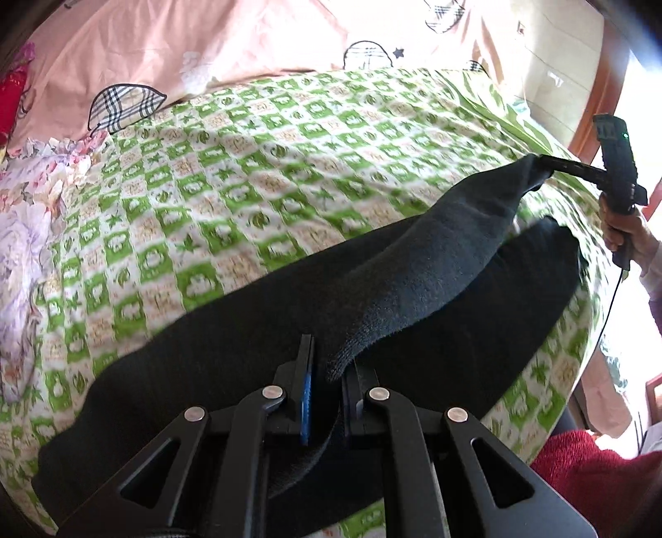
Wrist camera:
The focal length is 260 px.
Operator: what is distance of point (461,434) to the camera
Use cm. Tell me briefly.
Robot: The depth of point (461,434) is 5.3cm.
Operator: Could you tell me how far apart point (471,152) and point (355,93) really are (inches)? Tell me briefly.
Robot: A string stretched from point (471,152) to point (355,93) would measure 9.6in.
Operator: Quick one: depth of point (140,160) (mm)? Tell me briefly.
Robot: Point (140,160) has a depth from the camera of 279mm.
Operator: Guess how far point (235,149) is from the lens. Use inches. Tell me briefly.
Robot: The z-distance from the camera to point (235,149) is 11.7in.
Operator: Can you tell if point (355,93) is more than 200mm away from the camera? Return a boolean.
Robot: true
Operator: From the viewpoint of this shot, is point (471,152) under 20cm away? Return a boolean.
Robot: false
